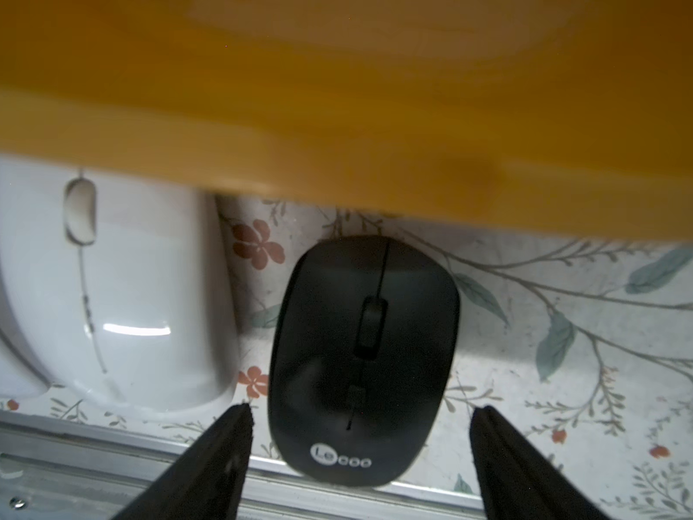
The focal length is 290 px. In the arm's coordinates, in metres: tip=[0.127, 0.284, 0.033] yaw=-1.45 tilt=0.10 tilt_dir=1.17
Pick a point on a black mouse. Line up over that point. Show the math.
Black mouse: pixel (366, 329)
Going straight down, the gripper lands at: (366, 421)
Error right in the picture: about -0.001 m
Error up in the picture: about 0.029 m
Picture right, in the arm's axes = (cos(yaw), sin(yaw)) = (cos(-1.45), sin(-1.45)) = (0.121, -0.993)
Picture up, in the arm's axes = (-sin(yaw), cos(yaw)) = (0.993, 0.121)
Move = error right * picture right + error up * picture up = -0.001 * (0.121, -0.993) + 0.029 * (0.993, 0.121) = (0.029, 0.005) m
Target = tip + move = (0.127, 0.284) + (0.029, 0.005) = (0.156, 0.289) m
Distance to move = sqrt(0.029^2 + 0.005^2) = 0.029 m
Lined up to begin with (within 0.02 m)? 0.029 >= 0.02, so no
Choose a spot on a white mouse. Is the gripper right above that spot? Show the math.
White mouse: pixel (112, 258)
Going straight down, the gripper lands at: (366, 421)
Error right in the picture: about -0.072 m
Error up in the picture: about 0.051 m
Picture right, in the arm's axes = (cos(yaw), sin(yaw)) = (cos(-1.45), sin(-1.45)) = (0.121, -0.993)
Picture up, in the arm's axes = (-sin(yaw), cos(yaw)) = (0.993, 0.121)
Move = error right * picture right + error up * picture up = -0.072 * (0.121, -0.993) + 0.051 * (0.993, 0.121) = (0.042, 0.078) m
Target = tip + move = (0.127, 0.284) + (0.042, 0.078) = (0.169, 0.362) m
Distance to move = sqrt(0.042^2 + 0.078^2) = 0.089 m
Lined up (within 0.02 m)? 0.089 >= 0.02, so no
